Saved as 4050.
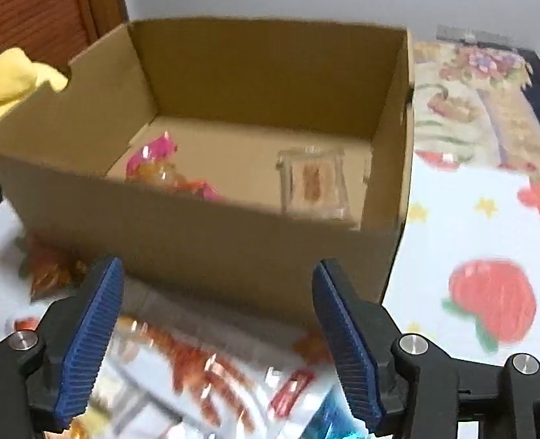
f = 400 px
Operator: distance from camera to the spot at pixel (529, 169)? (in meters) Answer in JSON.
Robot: {"result_m": 0.768}
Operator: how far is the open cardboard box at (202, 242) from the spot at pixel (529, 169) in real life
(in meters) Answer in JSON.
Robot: {"result_m": 0.837}
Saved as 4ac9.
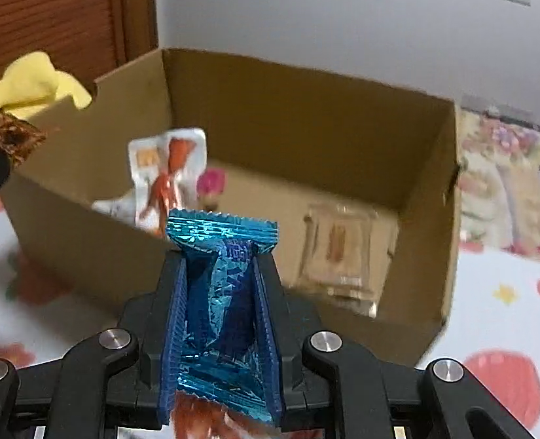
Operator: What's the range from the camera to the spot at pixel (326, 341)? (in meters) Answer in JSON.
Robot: {"result_m": 0.080}
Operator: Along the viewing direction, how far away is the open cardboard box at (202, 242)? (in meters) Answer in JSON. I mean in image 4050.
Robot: {"result_m": 0.225}
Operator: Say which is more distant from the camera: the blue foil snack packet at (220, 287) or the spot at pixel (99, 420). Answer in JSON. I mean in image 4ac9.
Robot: {"result": "blue foil snack packet at (220, 287)"}
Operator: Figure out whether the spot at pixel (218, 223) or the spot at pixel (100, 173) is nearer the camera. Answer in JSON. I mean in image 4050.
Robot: {"result": "spot at pixel (218, 223)"}
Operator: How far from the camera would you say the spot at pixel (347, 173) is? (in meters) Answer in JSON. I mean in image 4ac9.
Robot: {"result_m": 0.395}
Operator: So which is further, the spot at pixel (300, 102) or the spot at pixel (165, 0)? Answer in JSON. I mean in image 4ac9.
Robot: {"result": "spot at pixel (165, 0)"}
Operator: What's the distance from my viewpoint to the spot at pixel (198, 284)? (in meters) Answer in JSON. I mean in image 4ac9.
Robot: {"result_m": 0.113}
